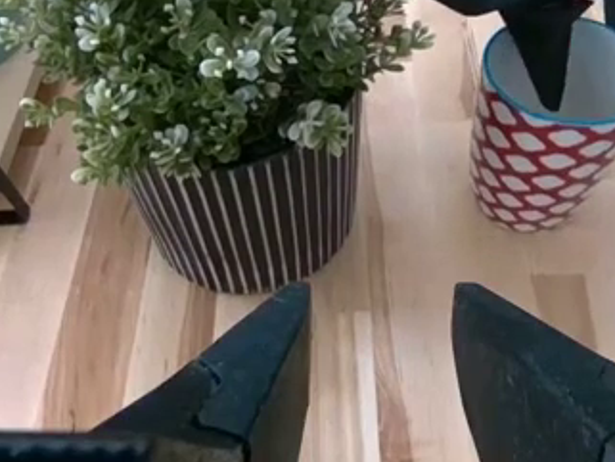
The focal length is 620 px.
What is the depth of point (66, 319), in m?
0.35
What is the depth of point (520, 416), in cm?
7.7
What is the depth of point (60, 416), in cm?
31.9
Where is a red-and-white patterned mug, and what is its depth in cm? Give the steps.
Position in the image: (556, 131)
Opposite edges: (485, 44), (607, 166)
Size in pixels = √((607 − 485)² + (166 − 44)²) = 173 px
Physical size ≈ 8.8 cm
Distance = focal length × physical size ÷ size in pixels = 620 × 8.8 ÷ 173 = 31.5 cm
